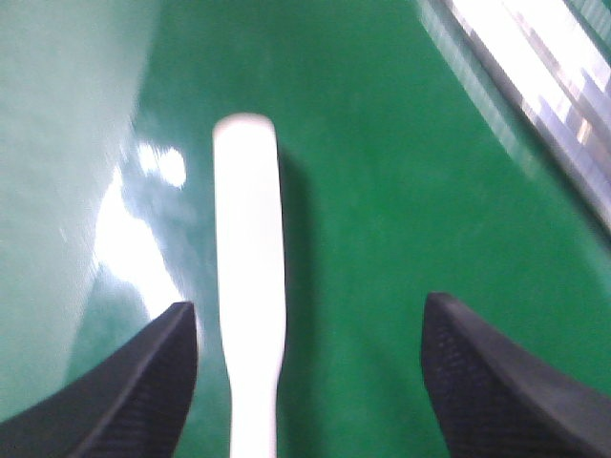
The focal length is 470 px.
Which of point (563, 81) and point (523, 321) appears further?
point (563, 81)

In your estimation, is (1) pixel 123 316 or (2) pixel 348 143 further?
(2) pixel 348 143

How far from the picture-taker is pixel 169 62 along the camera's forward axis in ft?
1.188

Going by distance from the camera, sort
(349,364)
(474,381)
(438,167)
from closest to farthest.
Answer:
1. (474,381)
2. (349,364)
3. (438,167)

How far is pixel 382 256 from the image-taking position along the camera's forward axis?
0.327 m

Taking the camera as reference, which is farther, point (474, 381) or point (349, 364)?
point (349, 364)

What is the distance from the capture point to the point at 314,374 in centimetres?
31.0

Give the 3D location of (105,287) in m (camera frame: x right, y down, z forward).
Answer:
(-0.136, 0.050, 0.324)

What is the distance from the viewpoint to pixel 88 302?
0.322 meters

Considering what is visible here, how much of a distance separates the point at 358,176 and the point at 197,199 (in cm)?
11.6

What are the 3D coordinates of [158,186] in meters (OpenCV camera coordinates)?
(-0.105, -0.019, 0.340)

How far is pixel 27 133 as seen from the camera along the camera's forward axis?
35.0 cm

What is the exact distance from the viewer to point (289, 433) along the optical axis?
30.2 centimetres

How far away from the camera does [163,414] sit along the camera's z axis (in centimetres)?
9.8

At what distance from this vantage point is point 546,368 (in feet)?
0.280

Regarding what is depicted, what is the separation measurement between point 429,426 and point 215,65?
293 mm

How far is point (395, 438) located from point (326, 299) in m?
0.095

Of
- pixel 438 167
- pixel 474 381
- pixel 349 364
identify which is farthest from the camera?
pixel 438 167

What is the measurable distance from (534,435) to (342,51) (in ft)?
1.088

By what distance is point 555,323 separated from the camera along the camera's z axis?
1.034 ft

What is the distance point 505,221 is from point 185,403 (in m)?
0.276

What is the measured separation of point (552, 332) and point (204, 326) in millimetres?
228

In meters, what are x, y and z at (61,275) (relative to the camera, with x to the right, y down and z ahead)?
(-0.166, 0.042, 0.326)
